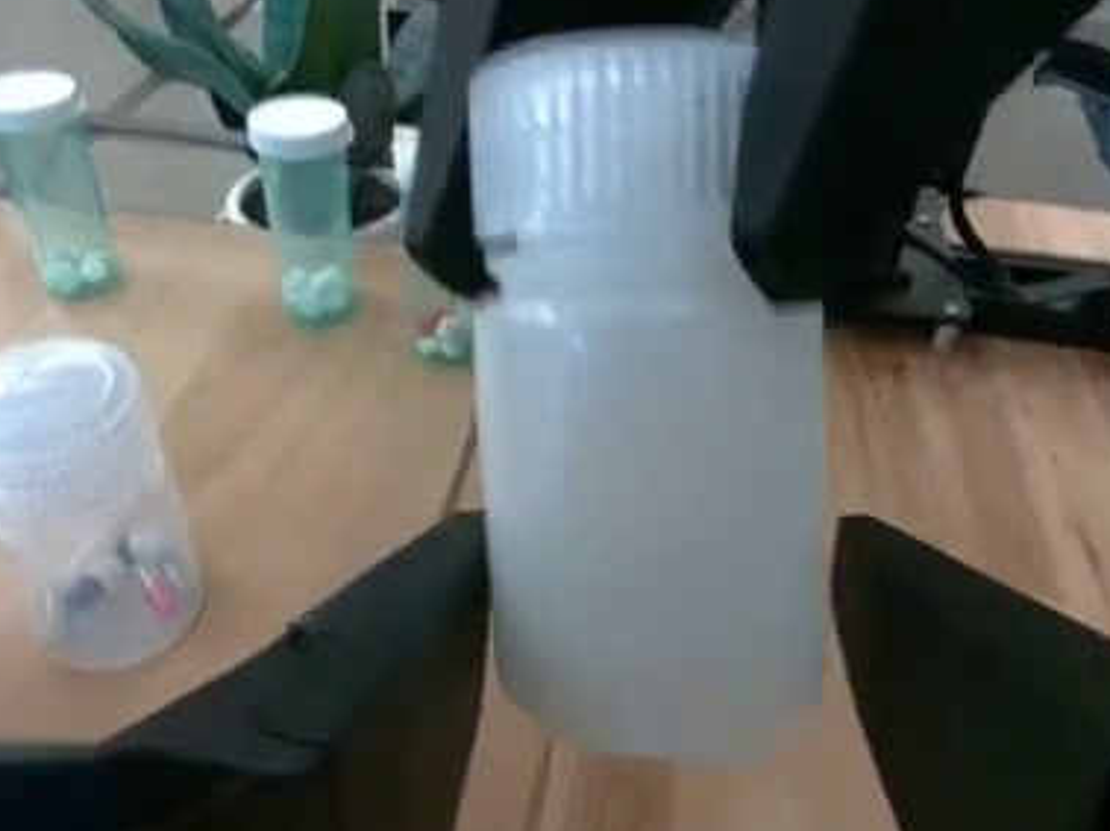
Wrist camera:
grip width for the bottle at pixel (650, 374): 3.3cm
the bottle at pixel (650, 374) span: 6.7cm
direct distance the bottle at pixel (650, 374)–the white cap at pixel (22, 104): 25.0cm
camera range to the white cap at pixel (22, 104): 25.9cm
